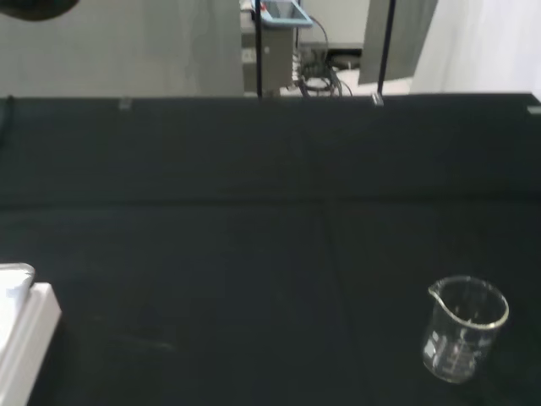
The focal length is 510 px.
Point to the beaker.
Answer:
(462, 329)

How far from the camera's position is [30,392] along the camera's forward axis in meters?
0.535

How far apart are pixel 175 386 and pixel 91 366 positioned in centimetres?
9.6

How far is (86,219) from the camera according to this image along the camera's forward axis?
74.4cm

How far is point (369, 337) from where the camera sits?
595mm

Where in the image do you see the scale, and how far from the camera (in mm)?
[21, 326], 534 mm

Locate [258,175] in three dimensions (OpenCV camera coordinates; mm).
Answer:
(-24, -46, 834)

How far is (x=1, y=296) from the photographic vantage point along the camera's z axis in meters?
0.544

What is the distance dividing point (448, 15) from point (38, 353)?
1.663 metres

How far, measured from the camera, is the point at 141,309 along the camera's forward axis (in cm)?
62.1

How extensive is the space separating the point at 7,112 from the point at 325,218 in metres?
0.638

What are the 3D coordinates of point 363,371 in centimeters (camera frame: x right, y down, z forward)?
(9.8, 18.2, 56.1)

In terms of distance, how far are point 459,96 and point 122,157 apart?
66.7cm

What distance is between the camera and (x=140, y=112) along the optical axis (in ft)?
3.215

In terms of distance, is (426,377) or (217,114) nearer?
(426,377)

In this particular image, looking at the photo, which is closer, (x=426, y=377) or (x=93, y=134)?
(x=426, y=377)

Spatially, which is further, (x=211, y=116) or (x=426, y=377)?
(x=211, y=116)

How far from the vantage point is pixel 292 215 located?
76.0cm

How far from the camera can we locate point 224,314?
617 mm
